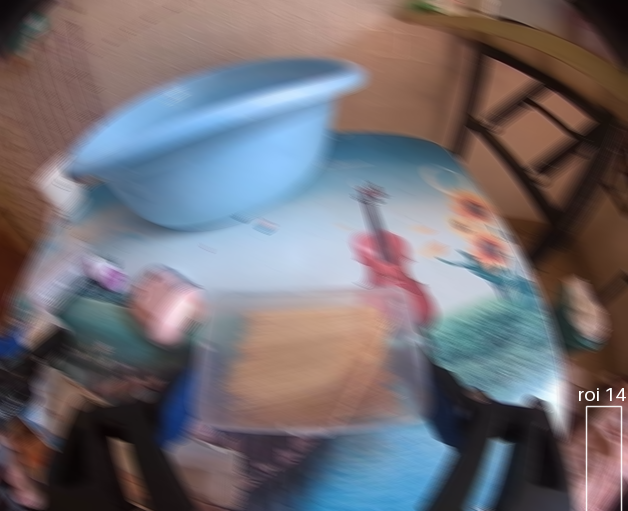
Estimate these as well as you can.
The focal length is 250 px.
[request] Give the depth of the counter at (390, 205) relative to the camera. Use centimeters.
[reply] About 18.9 centimeters
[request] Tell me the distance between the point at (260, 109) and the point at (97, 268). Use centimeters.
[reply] About 16.4 centimeters
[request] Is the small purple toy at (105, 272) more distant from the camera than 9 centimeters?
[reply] Yes
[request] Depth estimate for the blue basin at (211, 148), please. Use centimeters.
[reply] About 10.8 centimeters
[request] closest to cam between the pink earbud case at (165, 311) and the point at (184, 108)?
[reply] The pink earbud case at (165, 311)
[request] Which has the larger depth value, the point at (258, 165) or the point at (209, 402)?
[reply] The point at (258, 165)
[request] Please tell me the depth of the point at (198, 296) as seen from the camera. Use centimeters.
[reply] About 12.0 centimeters
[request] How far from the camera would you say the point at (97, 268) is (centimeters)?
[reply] About 13.7 centimeters
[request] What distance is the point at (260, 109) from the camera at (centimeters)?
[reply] About 9.0 centimeters
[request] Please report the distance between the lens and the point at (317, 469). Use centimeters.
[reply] About 8.2 centimeters
